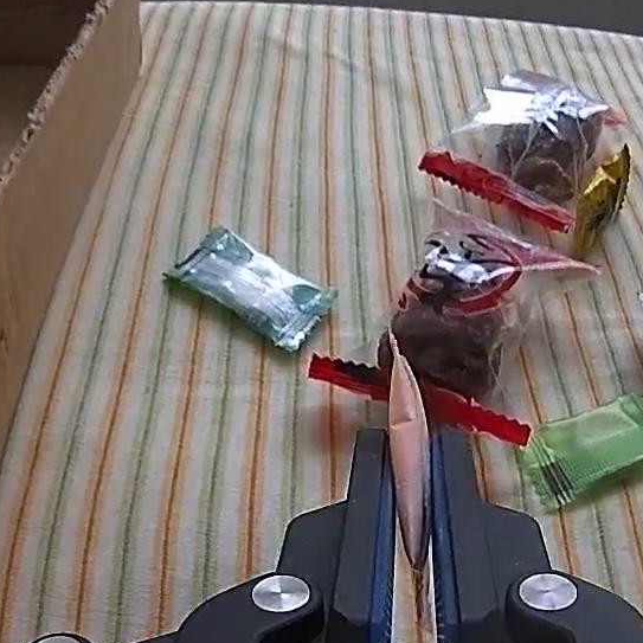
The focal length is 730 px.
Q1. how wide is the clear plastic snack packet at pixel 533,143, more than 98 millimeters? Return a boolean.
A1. False

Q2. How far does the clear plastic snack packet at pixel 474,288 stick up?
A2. The clear plastic snack packet at pixel 474,288 stands 32 millimeters high.

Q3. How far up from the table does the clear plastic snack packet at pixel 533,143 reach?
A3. As it sits, the clear plastic snack packet at pixel 533,143 is 26 millimeters tall.

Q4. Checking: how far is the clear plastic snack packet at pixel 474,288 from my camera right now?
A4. By my estimate, the clear plastic snack packet at pixel 474,288 is 176 millimeters from the camera.

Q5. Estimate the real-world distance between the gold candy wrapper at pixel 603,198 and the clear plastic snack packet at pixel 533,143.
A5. The straight-line distance between the gold candy wrapper at pixel 603,198 and the clear plastic snack packet at pixel 533,143 is 31 millimeters.

